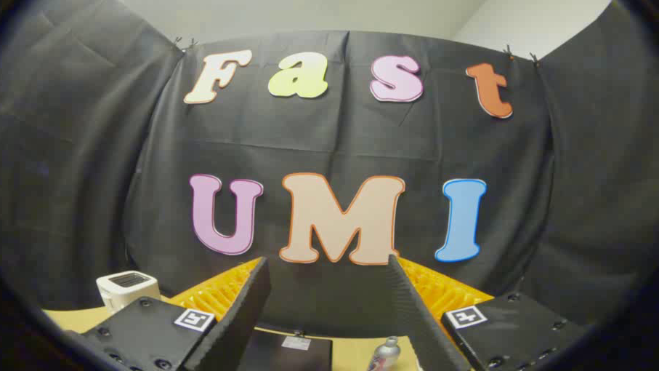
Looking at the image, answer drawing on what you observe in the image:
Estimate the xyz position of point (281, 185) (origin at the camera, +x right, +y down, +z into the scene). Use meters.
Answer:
(-0.145, 0.003, 0.709)

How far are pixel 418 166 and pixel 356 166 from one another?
18.6 centimetres

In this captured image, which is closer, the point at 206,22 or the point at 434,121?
the point at 434,121

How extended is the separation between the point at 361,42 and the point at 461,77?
424 millimetres

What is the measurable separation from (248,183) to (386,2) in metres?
1.972

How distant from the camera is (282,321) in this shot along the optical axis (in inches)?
26.22

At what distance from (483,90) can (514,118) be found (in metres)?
0.168

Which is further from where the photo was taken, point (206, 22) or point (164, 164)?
point (206, 22)

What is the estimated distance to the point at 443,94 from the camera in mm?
693

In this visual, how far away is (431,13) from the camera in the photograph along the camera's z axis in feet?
4.477

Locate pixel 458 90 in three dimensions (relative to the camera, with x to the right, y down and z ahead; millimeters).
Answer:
(456, -374, 688)

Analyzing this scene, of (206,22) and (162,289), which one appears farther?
(206,22)

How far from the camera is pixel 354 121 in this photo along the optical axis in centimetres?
71.5

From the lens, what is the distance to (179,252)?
2.383 ft

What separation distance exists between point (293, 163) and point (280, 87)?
337 millimetres

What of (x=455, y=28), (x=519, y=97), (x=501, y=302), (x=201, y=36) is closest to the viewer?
(x=501, y=302)

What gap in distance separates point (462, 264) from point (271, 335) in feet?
2.030

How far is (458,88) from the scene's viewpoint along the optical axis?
2.259ft

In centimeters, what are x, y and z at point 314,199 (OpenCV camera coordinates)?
(-4.2, 4.8, 68.8)

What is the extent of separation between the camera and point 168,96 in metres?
0.864

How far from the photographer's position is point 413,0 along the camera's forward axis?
1.276 m

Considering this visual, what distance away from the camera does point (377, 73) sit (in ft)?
2.434

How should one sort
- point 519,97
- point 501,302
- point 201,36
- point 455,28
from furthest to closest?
point 201,36, point 455,28, point 519,97, point 501,302
